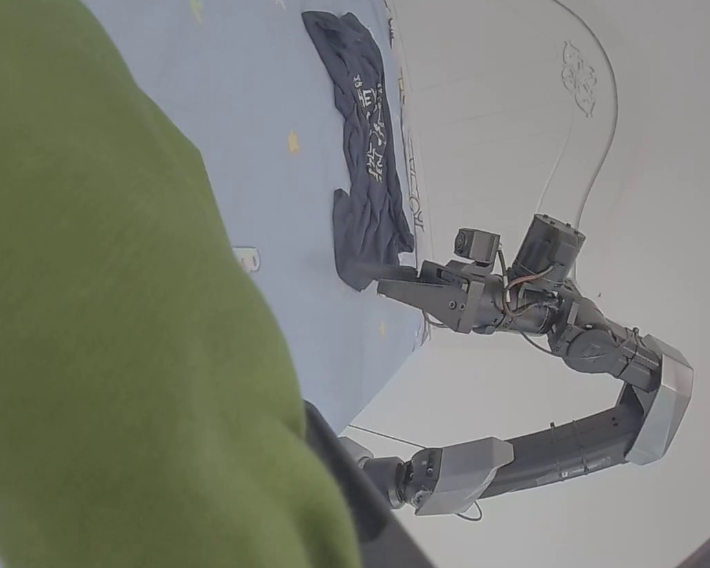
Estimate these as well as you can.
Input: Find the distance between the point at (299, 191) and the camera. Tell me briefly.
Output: The camera is 50 centimetres from the point at (299, 191).
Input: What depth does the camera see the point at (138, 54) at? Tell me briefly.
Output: 23 centimetres.
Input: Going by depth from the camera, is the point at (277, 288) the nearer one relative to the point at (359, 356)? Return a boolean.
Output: true
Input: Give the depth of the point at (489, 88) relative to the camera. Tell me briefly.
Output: The point at (489, 88) sits about 98 centimetres away.
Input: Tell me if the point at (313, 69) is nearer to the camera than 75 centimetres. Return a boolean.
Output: true
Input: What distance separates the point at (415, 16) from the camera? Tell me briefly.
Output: Depth: 103 centimetres.
